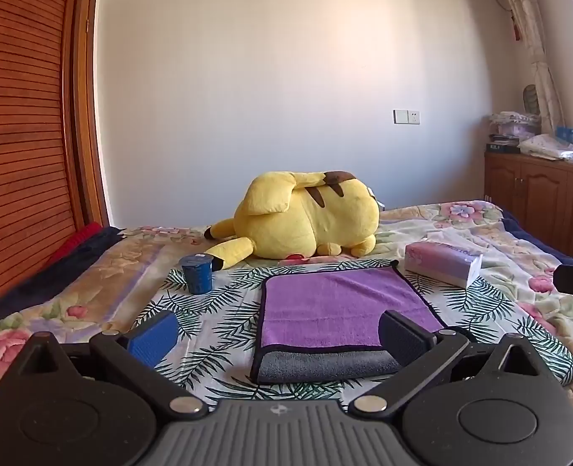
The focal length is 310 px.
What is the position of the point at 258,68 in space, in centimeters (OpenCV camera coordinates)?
(-15.7, -94.7, 161.7)

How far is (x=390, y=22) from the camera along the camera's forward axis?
5.012 feet

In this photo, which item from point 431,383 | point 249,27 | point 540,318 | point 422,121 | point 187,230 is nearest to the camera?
point 431,383

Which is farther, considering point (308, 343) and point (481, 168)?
point (481, 168)

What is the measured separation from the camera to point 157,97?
1641 mm

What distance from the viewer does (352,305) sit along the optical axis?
0.512 m

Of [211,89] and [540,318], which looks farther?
[211,89]

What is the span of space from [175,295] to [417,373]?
57.4 cm

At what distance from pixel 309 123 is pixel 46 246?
1.465 m

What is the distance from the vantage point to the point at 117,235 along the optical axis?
0.911 meters

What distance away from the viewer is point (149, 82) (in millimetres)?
1610

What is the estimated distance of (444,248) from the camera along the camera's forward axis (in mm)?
575

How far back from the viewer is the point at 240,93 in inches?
65.24

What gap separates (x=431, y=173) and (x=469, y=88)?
657mm

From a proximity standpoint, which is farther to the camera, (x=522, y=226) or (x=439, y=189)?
(x=439, y=189)

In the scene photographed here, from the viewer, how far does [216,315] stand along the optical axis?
0.509 m

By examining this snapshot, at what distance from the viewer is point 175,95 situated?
1643 mm

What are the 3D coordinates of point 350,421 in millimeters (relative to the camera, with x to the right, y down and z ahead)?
(13, 38, 55)

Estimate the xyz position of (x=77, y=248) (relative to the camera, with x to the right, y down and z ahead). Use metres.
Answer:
(-0.588, 0.042, 0.738)

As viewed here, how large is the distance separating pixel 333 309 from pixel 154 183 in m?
1.630

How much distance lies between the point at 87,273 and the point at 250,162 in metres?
1.267

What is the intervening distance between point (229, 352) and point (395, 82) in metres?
1.793

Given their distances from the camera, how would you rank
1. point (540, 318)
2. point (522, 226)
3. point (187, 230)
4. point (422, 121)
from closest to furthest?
1. point (540, 318)
2. point (187, 230)
3. point (522, 226)
4. point (422, 121)
